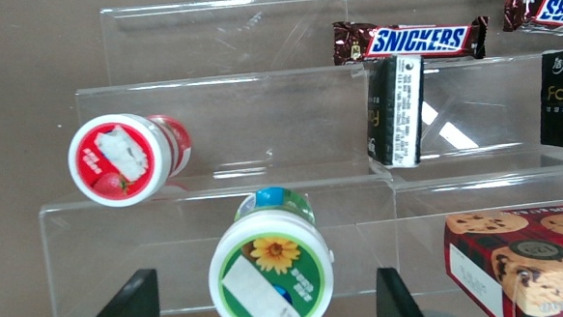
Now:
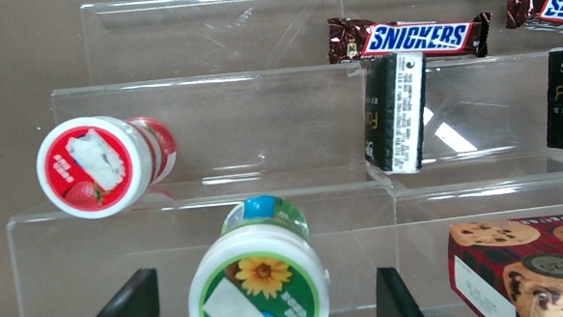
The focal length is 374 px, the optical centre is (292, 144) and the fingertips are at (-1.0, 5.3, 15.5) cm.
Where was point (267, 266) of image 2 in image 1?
[278, 245]
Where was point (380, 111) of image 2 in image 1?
[382, 110]
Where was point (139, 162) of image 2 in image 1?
[160, 156]
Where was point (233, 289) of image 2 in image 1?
[248, 265]
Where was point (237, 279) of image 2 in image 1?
[252, 257]
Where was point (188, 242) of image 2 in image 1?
[204, 229]
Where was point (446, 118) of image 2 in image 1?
[446, 116]
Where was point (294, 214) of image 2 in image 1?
[301, 203]
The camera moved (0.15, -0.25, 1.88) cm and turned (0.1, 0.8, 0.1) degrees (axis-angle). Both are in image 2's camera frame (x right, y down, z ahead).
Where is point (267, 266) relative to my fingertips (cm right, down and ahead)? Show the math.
Same point in image 1: (278, 245)
Lens distortion: small
Without the rotation = (278, 245) rotated by (-0.1, -0.8, -0.1) degrees = (273, 246)
Parallax in y = 246 − 266 = -20 px
Pixels from centre = 246 − 144 = 102 px
Depth = (focal length × move down − pixels from centre × move ahead) ÷ parallax = (374 × (-0.25) − 102 × 1.88) ÷ (-20) = (-93.5 − 191.76) ÷ (-20) = -285.26 ÷ (-20) = 14.3 cm
Right of the camera = (x − centre x) × depth ÷ focal length = (267 − 292) × 14.3 ÷ 374 = -1.0 cm
Down from the camera = (y − centre y) × depth ÷ focal length = (266 − 144) × 14.3 ÷ 374 = 4.7 cm
Offset = (right, down, depth) − fingertips = (-1.0, 4.7, 14.3) − (-1.0, 5.3, 15.5) = (0.0, -0.6, -1.2) cm
Is that point where the fingertips would close? yes
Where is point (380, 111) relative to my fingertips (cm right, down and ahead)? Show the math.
Same point in image 1: (382, 110)
Lens distortion: small
Without the rotation = (382, 110) rotated by (-0.1, -0.8, -0.1) degrees = (376, 111)
Parallax in x = 376 − 380 = -4 px, too small to triangulate
Depth ≈ 23.6 cm
Right of the camera = (x − centre x) × depth ÷ focal length = (380 − 292) × 23.6 ÷ 374 = 5.6 cm
Down from the camera = (y − centre y) × depth ÷ focal length = (111 − 144) × 23.6 ÷ 374 = -2.1 cm
Offset = (right, down, depth) − fingertips = (5.6, -2.1, 23.6) − (-1.0, 5.3, 15.5) = (6.6, -7.4, 8.1) cm
Is that point where the fingertips would close? no
